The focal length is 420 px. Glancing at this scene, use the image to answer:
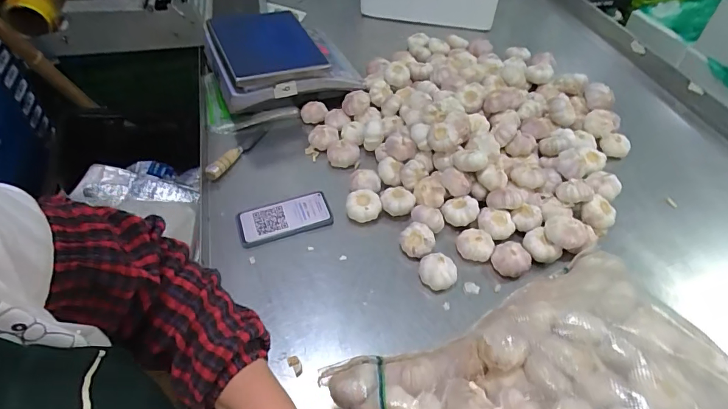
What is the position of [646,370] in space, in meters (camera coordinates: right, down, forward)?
(0.308, 0.181, 0.461)

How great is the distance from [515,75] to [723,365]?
635 mm

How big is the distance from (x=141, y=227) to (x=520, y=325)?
0.432 metres

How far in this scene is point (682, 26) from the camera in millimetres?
1866

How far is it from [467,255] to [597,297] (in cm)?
20.0

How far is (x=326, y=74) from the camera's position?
88.1 cm

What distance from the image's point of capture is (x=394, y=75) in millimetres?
912

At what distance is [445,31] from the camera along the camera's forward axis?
3.852 ft

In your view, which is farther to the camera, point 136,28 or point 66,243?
point 136,28

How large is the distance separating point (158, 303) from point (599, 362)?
483mm

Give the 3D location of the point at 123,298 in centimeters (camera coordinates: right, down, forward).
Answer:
(-18.4, 7.2, 32.5)

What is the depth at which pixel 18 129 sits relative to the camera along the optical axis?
94.7 cm

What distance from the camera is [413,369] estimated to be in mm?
495

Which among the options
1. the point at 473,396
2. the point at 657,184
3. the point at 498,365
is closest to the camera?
the point at 473,396

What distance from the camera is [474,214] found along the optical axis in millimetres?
722

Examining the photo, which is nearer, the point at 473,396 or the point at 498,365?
the point at 473,396

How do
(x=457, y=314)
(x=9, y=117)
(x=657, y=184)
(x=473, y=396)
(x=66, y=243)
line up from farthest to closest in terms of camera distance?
(x=9, y=117)
(x=657, y=184)
(x=457, y=314)
(x=473, y=396)
(x=66, y=243)

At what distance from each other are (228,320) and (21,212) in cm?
17.7

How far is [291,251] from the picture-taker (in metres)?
0.712

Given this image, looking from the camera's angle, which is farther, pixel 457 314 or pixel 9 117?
pixel 9 117

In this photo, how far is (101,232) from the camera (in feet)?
1.053

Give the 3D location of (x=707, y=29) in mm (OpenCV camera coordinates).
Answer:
(1430, -730, 1765)

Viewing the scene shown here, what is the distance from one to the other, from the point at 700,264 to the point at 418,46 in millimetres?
721
